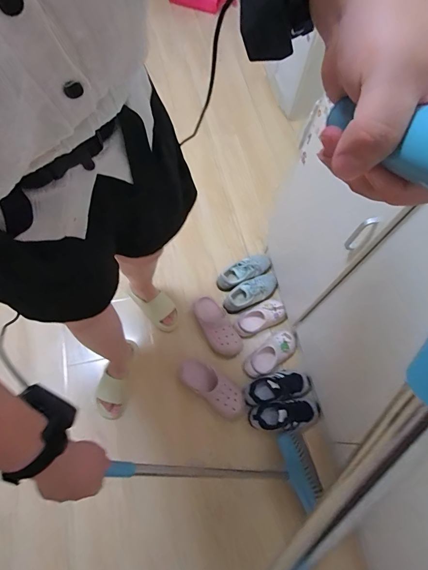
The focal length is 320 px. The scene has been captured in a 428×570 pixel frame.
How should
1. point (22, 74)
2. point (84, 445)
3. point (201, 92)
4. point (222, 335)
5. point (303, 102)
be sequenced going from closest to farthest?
point (22, 74) → point (84, 445) → point (222, 335) → point (303, 102) → point (201, 92)

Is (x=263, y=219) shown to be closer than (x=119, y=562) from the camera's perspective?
No

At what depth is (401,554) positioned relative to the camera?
35.74 inches

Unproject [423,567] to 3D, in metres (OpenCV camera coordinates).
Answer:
(0.564, 0.761, 0.871)

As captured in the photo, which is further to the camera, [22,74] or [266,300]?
[266,300]

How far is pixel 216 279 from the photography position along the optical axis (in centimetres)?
126.9

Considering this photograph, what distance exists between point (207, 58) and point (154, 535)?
227.3 centimetres

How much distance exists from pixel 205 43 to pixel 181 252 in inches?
56.98

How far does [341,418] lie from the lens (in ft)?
3.109

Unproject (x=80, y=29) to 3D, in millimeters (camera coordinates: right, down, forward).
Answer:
(-73, -140, 177)

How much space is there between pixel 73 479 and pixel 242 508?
2.693ft

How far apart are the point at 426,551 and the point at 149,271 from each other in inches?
44.06

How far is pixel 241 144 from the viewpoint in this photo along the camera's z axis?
5.324 feet

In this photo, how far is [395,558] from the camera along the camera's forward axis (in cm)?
90.8

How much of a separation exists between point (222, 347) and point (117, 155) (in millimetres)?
881

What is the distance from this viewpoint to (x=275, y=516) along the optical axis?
1.008 metres

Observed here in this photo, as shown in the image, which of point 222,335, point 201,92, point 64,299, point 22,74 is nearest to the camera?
point 22,74

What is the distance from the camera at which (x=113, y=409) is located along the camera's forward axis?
3.349 ft

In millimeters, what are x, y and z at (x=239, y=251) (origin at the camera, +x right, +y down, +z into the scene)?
(108, -140, 1344)

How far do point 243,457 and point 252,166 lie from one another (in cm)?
125.5

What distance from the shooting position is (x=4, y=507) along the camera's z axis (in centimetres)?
90.1

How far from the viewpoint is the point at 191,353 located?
3.783 ft

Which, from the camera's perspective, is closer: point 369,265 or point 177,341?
point 369,265
